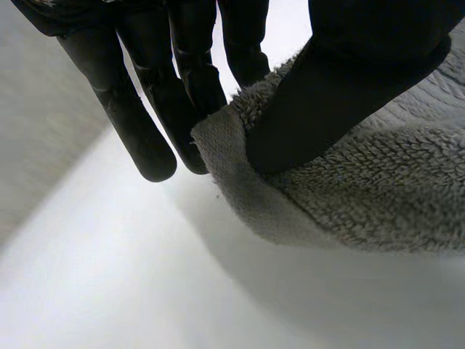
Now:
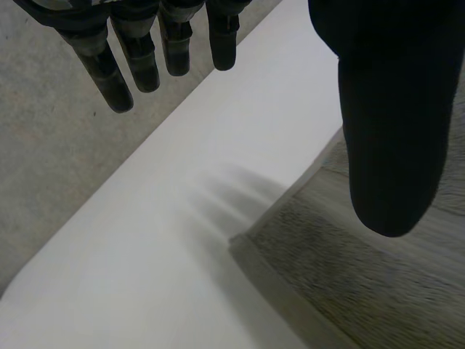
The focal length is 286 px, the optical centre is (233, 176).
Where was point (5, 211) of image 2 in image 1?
out of view
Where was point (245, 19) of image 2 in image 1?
out of view
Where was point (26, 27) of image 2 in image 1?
out of view
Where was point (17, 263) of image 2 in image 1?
out of view
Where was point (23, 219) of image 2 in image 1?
out of view
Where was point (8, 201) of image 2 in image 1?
out of view
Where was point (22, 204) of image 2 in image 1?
out of view
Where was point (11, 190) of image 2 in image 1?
out of view
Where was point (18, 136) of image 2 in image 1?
out of view
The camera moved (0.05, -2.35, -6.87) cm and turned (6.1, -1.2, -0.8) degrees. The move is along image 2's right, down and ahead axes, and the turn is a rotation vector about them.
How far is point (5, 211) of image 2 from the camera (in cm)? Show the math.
Match in image 1: out of view, so can't triangulate
Estimated depth ≈ 48.8 cm
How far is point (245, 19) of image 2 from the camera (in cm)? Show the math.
Match in image 1: out of view, so can't triangulate
Estimated depth ≈ 62.7 cm
